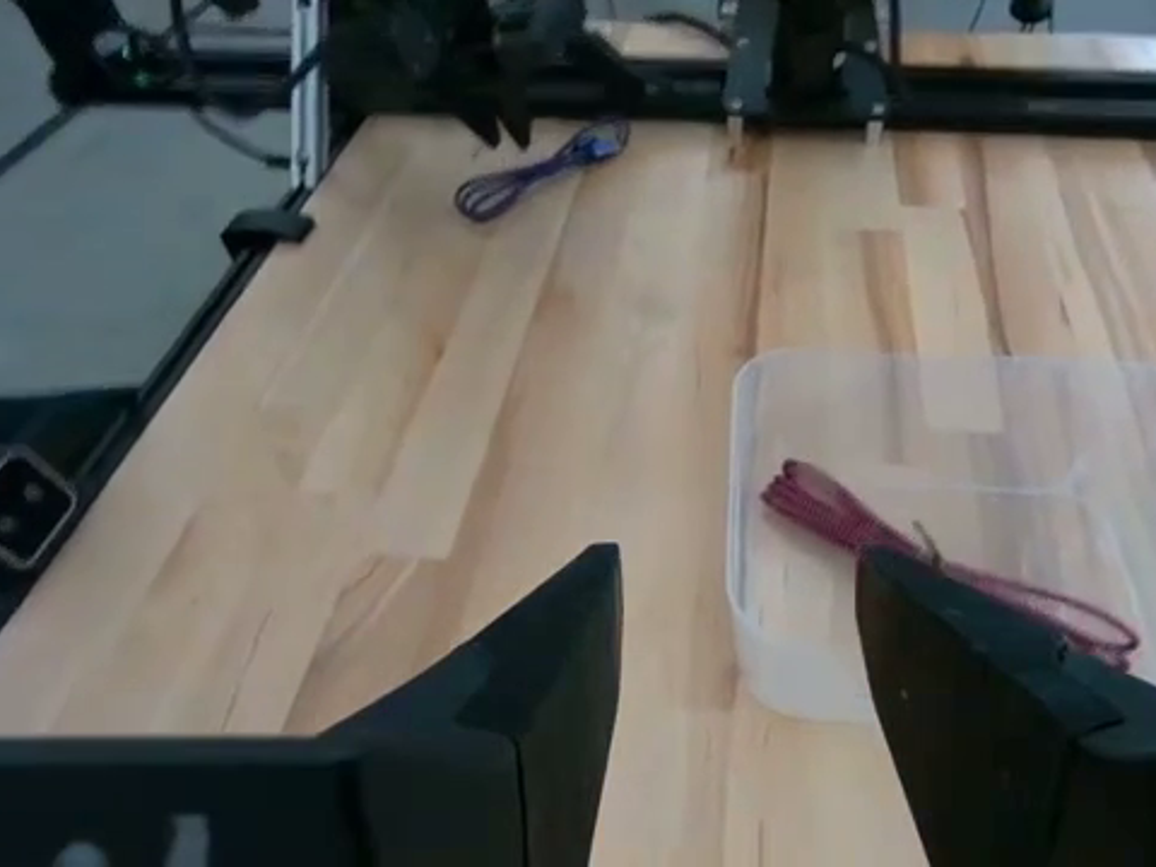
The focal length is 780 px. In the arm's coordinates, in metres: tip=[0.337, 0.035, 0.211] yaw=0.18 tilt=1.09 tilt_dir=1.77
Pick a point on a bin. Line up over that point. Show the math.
Bin: at (1019, 543)
Going straight down, the gripper lands: below the image
Offset right in the image ~ 0.148 m
Offset up in the image ~ 0.153 m
Image right, in the arm's axes = (cos(yaw), sin(yaw)) = (cos(0.18), sin(0.18)) = (0.984, 0.179)
Image up, in the arm's axes = (-sin(yaw), cos(yaw)) = (-0.179, 0.984)
Move = offset right * image right + offset up * image up = 0.148 * (0.984, 0.179) + 0.153 * (-0.179, 0.984) = (0.118, 0.177) m
Goal = tip + move = (0.337, 0.035) + (0.118, 0.177) = (0.455, 0.212) m
Length of the move = sqrt(0.118**2 + 0.177**2) = 0.213 m
Lined up before moving (within 0.02 m)? 0.213 >= 0.02, so no
